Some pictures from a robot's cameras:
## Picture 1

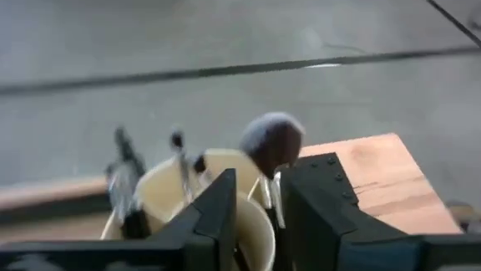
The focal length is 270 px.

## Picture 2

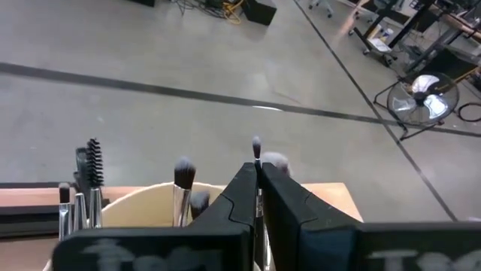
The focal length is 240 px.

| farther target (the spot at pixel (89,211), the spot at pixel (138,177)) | spot at pixel (138,177) |
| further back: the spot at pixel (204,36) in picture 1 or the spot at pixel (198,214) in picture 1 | spot at pixel (204,36) in picture 1 |
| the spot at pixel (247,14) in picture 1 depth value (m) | 2.04 |
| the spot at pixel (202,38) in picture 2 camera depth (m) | 2.12 |
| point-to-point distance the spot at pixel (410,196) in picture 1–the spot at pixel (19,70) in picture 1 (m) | 1.94 |
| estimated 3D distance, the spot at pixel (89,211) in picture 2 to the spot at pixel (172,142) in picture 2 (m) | 1.25 |
